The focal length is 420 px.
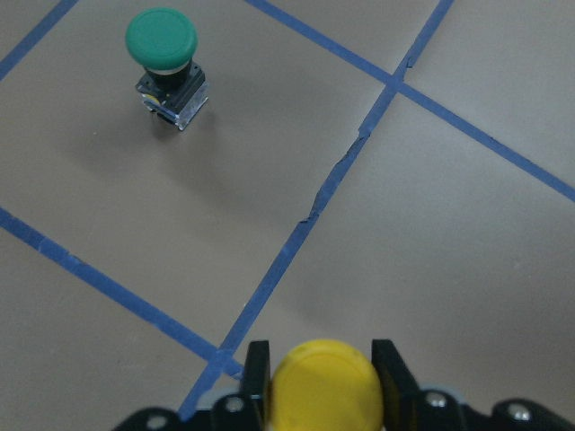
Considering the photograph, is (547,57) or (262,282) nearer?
(262,282)

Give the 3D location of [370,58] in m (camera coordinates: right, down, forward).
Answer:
(0.065, -0.127, 0.334)

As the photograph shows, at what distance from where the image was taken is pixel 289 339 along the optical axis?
0.905 feet

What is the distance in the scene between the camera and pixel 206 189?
291mm

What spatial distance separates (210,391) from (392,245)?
0.514ft

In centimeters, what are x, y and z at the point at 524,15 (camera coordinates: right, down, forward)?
(20.7, -17.7, 36.5)

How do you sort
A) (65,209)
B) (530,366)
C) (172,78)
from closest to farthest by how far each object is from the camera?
(172,78) < (65,209) < (530,366)

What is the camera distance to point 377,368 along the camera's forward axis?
0.480ft

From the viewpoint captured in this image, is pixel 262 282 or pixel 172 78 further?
pixel 262 282

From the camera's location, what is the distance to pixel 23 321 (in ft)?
0.84

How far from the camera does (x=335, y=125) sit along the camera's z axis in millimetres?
316

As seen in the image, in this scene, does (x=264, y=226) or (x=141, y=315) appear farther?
(x=264, y=226)

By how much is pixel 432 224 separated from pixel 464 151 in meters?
0.07

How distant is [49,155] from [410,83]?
0.27m

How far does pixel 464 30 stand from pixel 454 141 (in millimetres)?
103

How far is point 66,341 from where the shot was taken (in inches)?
10.09

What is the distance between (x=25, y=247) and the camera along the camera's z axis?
26.5cm

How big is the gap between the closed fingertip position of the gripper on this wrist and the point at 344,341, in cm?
12.6

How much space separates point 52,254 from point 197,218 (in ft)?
0.31

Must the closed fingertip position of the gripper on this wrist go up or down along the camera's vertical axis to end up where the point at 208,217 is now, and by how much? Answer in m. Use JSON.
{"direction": "up", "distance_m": 0.057}

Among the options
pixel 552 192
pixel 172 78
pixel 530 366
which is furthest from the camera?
pixel 552 192

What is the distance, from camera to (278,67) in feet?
1.05

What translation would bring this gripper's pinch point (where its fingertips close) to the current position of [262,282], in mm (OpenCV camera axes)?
(-30, -13, 122)

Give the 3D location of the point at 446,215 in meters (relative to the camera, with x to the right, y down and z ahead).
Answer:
(0.119, -0.001, 0.313)

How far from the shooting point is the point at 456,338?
0.29m

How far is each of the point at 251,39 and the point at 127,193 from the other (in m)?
0.15

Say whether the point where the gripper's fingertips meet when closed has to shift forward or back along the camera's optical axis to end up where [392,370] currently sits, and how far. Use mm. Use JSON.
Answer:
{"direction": "back", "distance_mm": 28}
